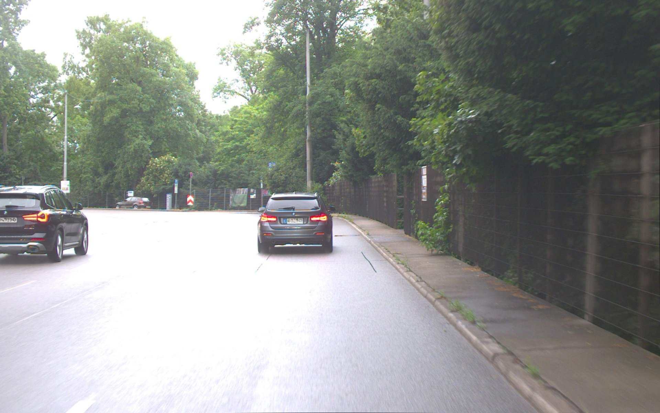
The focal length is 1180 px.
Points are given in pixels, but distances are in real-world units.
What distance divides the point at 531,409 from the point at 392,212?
129ft

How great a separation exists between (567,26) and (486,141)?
3.48 metres

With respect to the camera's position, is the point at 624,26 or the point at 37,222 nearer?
the point at 624,26

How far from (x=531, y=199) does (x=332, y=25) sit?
2542 inches

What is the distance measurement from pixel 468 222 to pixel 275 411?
1484cm

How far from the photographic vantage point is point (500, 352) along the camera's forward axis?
34.0 ft

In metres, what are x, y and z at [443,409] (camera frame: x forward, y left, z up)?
(8.26, -0.81, -1.44)

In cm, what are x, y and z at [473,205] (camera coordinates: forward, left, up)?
(2199, -272, -6)

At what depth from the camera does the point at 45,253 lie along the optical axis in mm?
23736

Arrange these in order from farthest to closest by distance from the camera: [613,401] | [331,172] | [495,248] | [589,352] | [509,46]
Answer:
[331,172] > [495,248] > [509,46] > [589,352] > [613,401]

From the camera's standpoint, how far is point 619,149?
11800mm

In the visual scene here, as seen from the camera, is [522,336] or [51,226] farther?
[51,226]

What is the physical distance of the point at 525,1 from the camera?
11.0 m

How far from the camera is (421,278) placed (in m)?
18.7

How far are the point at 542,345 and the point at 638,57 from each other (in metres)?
3.20

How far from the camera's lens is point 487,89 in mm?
13145

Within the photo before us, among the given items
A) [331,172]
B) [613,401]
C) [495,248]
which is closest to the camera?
[613,401]

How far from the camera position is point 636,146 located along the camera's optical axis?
11859mm

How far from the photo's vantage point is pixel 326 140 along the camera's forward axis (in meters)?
78.2

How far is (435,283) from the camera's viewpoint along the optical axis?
1742 centimetres

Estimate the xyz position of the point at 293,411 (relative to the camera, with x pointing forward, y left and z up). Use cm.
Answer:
(815, 24, -144)

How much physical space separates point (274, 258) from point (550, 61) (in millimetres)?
14392

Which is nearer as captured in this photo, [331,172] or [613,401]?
[613,401]
